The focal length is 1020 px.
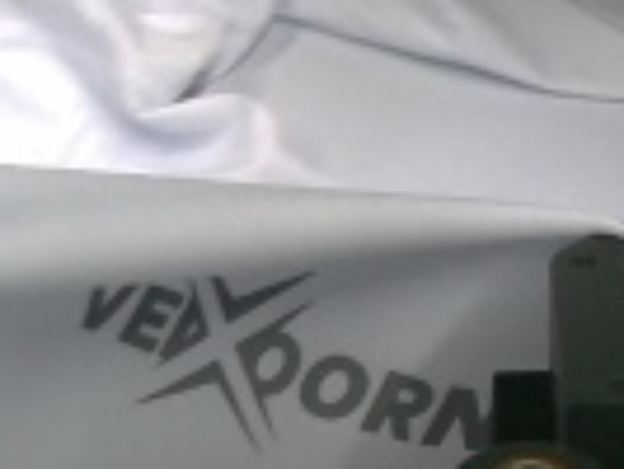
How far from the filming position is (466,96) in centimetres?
24.9

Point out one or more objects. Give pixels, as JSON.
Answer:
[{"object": "grey printed logo", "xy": [269, 363]}]

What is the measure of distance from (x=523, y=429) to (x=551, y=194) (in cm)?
14.6

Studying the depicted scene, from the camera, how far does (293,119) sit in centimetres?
24.0

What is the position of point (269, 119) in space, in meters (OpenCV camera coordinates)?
(-0.008, -0.024, 0.225)

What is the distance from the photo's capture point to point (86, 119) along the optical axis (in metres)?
0.23

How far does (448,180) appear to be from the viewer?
232 millimetres

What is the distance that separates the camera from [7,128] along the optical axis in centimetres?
23.3

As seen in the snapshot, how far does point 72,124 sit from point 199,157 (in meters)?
0.03

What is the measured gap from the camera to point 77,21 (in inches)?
9.36

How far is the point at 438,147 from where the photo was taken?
0.24 metres

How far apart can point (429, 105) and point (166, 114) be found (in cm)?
6.0

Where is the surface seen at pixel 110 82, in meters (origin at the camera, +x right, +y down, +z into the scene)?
(-0.042, -0.033, 0.236)

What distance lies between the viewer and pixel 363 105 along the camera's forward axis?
0.25 meters
